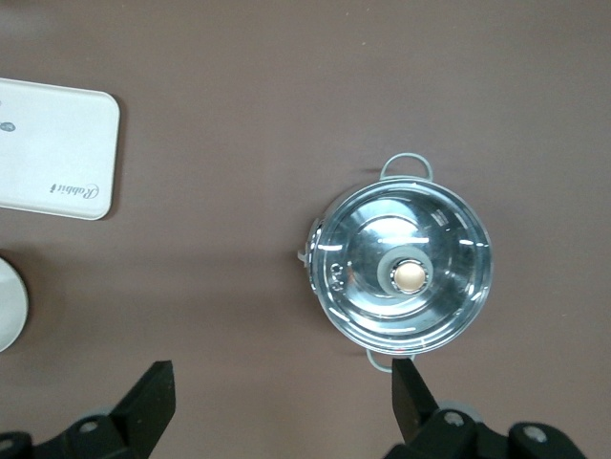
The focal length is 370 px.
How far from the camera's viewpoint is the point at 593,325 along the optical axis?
2.031 ft

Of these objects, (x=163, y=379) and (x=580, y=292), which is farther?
(x=580, y=292)

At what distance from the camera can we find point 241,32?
61.1 cm

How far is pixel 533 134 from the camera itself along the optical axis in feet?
1.968

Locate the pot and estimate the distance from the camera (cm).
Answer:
(406, 277), 44.7 cm

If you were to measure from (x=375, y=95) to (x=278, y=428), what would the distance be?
0.606 metres

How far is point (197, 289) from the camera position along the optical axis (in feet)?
2.131

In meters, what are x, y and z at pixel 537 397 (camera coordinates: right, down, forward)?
(0.399, 0.288, 0.634)

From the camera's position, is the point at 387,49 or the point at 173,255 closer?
the point at 387,49

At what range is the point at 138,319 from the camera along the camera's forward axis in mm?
659

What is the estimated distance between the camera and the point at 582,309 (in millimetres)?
618

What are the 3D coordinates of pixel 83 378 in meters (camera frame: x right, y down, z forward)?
(-0.413, 0.271, 0.674)

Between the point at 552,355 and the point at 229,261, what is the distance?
57.7 centimetres

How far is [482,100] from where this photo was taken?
0.600 metres

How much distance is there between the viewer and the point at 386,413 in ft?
2.133

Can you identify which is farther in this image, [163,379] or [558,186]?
[558,186]

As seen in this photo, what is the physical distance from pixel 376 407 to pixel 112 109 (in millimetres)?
692

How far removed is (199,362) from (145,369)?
101mm
